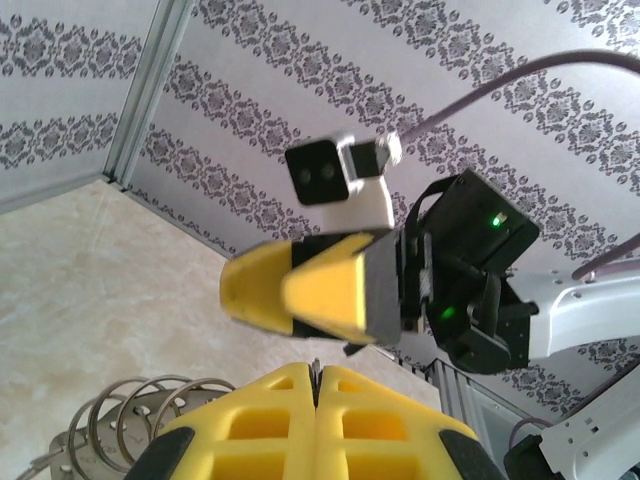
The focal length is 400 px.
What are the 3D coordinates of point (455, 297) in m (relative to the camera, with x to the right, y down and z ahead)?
(0.110, 0.042, 0.302)

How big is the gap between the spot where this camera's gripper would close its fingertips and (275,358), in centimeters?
48.3

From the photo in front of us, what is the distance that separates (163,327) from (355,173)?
14.41 inches

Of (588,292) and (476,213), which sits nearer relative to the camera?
(476,213)

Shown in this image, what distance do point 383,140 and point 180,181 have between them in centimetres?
59.1

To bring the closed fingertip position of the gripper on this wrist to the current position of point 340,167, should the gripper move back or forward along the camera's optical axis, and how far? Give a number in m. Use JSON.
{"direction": "forward", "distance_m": 0.143}

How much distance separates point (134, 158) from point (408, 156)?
506 millimetres

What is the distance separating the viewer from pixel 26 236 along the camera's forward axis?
1.630 ft

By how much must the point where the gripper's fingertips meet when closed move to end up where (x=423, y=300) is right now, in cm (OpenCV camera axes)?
(6.1, -0.2, 12.6)

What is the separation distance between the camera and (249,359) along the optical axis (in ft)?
1.739

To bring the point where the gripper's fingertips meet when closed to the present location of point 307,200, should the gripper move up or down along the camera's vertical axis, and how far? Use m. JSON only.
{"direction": "up", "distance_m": 0.062}

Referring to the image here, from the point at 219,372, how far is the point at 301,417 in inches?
17.89

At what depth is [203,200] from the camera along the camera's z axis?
2.487 ft

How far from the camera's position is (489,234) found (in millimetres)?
266

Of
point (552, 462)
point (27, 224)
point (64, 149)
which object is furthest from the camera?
point (64, 149)

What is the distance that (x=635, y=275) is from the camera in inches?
12.33

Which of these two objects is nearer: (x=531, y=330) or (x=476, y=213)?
(x=476, y=213)

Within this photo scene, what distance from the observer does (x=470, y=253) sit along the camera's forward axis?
27.4cm

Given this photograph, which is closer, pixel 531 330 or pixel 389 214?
pixel 389 214

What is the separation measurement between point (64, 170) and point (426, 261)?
635 mm

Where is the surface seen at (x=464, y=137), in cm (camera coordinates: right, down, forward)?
(24.2, -16.9, 62.6)

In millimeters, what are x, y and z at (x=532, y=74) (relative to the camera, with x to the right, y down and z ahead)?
(324, -249, 575)

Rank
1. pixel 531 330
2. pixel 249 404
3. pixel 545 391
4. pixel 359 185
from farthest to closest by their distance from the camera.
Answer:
pixel 545 391 > pixel 531 330 > pixel 359 185 > pixel 249 404

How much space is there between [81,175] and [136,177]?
0.344 ft

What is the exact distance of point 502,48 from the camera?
0.570 metres

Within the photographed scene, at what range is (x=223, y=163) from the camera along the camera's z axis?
0.722m

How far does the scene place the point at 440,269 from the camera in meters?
0.288
